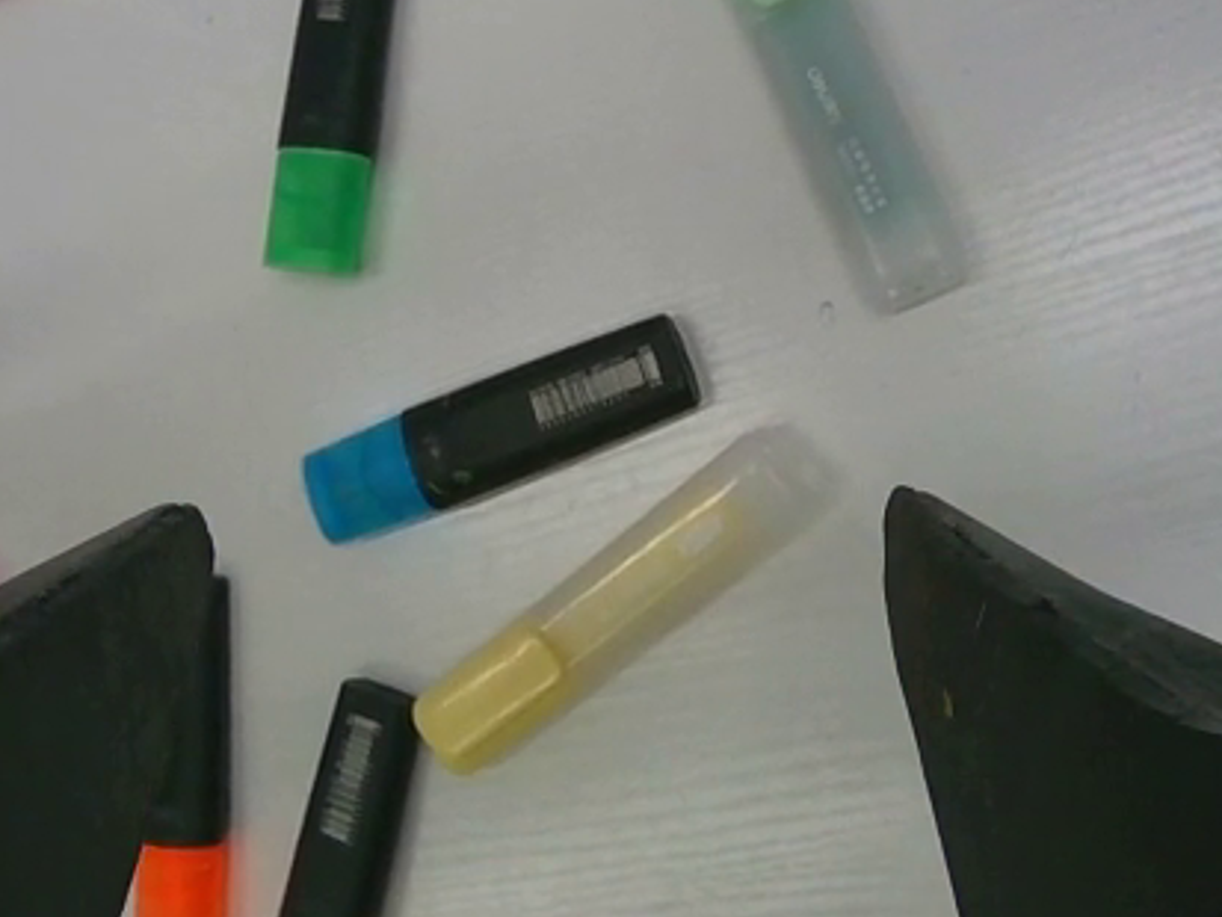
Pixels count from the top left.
| camera depth of the orange cap at (179, 882) (inches) | 12.4 |
| width (the yellow pen at (764, 486)) (inches) | 0.9 |
| camera-to-yellow pen at (764, 486) distance (inches) | 10.6 |
